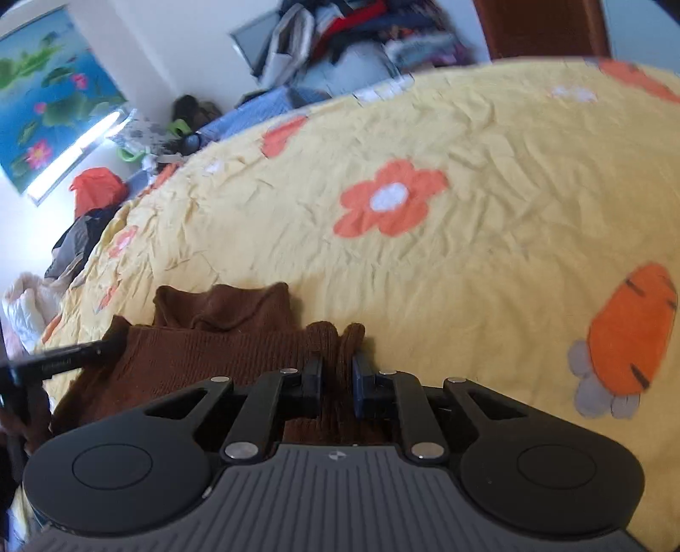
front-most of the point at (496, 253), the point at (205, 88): The point at (496, 253).
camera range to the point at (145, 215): 23.0 in.
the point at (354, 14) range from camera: 48.5 in.
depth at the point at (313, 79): 61.1 in.
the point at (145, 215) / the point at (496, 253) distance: 26.3 in.
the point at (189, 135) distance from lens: 39.5 in.
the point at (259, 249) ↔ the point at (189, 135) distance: 40.0 in.
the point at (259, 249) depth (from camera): 11.3 in.
